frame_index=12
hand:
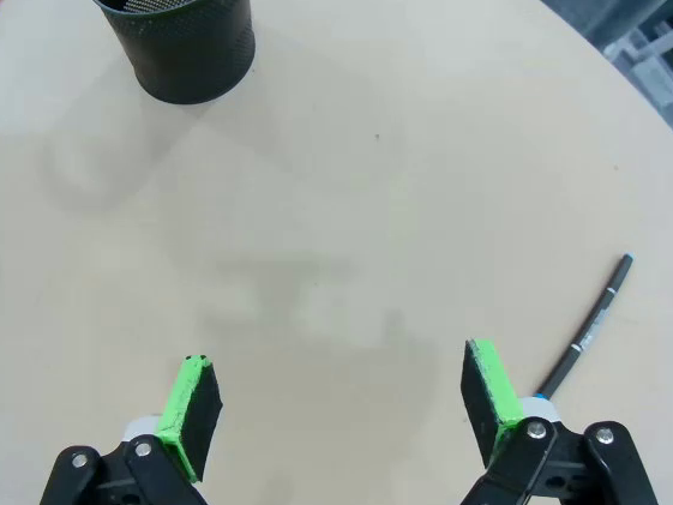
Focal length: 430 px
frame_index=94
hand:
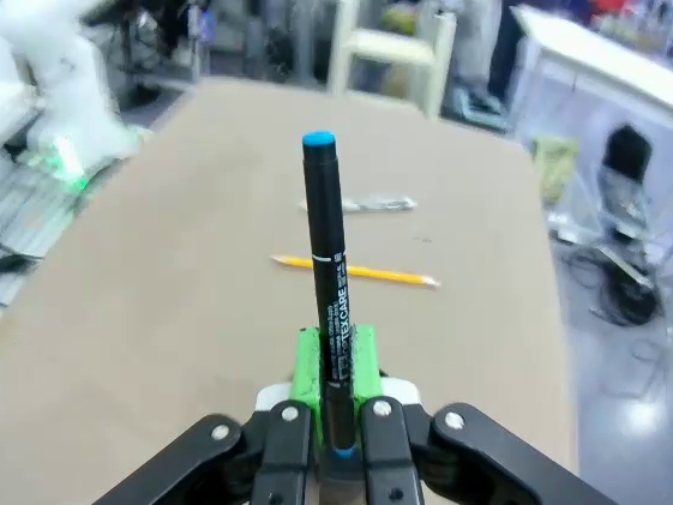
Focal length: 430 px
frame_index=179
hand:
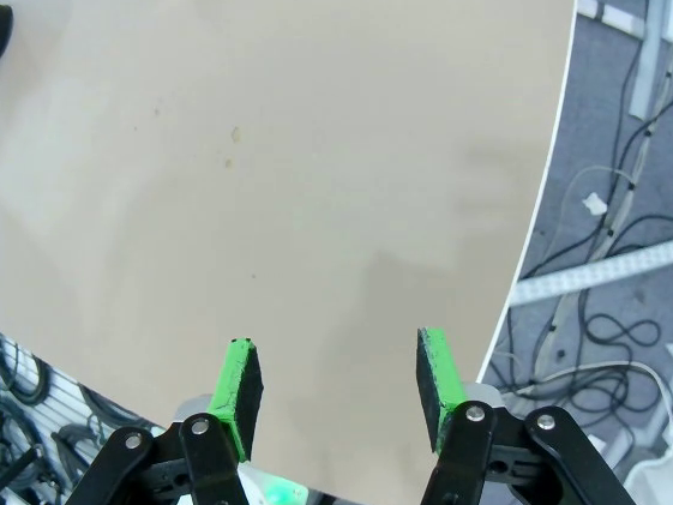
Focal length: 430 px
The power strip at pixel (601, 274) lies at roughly 107.9 cm from the camera.
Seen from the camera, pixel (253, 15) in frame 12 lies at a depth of 25.9 cm.
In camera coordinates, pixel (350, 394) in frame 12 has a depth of 24.4 cm.
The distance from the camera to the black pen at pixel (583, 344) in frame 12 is 26.2 cm.
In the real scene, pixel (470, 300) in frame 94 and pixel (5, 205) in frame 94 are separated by 80.0 cm, point to point.
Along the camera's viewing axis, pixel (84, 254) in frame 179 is 37.2 cm out.
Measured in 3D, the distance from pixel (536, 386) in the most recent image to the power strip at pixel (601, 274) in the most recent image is 38.8 cm.
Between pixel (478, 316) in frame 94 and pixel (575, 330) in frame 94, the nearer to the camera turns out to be pixel (478, 316) in frame 94.
